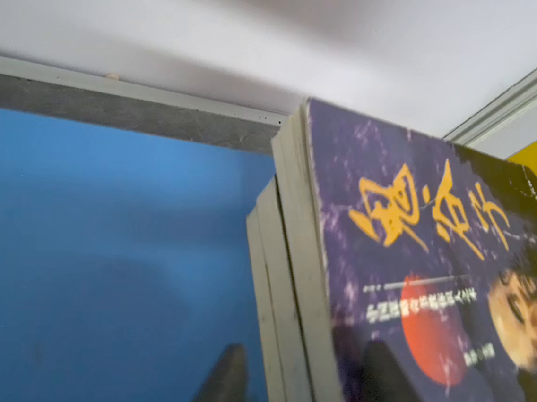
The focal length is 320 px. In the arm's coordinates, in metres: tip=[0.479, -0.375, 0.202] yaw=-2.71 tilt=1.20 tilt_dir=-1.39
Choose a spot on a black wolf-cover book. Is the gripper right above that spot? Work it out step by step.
Black wolf-cover book: at (455, 275)
Where the gripper would land: (294, 366)
Error right in the picture ≈ 0.067 m
Error up in the picture ≈ 0.034 m
Picture right, in the arm's axes = (cos(yaw), sin(yaw)) = (cos(-2.71), sin(-2.71)) = (-0.908, -0.418)
Picture up, in the arm's axes = (-sin(yaw), cos(yaw)) = (0.418, -0.908)
Move = error right × picture right + error up × picture up = 0.067 × (-0.908, -0.418) + 0.034 × (0.418, -0.908) = (-0.047, -0.059) m
Target = tip + move = (0.479, -0.375) + (-0.047, -0.059) = (0.432, -0.434) m
Length of the move = √((-0.047)² + (-0.059)²) = 0.075 m
Lined up (within 0.02 m)? 0.075 ≥ 0.02, so no
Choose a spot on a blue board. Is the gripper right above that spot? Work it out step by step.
Blue board: at (46, 277)
Where the gripper would land: (294, 366)
Error right in the picture ≈ -0.071 m
Error up in the picture ≈ 0.024 m
Picture right, in the arm's axes = (cos(yaw), sin(yaw)) = (cos(-2.71), sin(-2.71)) = (-0.908, -0.418)
Picture up, in the arm's axes = (-sin(yaw), cos(yaw)) = (0.418, -0.908)
Move = error right × picture right + error up × picture up = -0.071 × (-0.908, -0.418) + 0.024 × (0.418, -0.908) = (0.074, 0.008) m
Target = tip + move = (0.479, -0.375) + (0.074, 0.008) = (0.553, -0.367) m
Length of the move = √(0.074² + 0.008²) = 0.074 m
Lined up (within 0.02 m)? 0.074 ≥ 0.02, so no
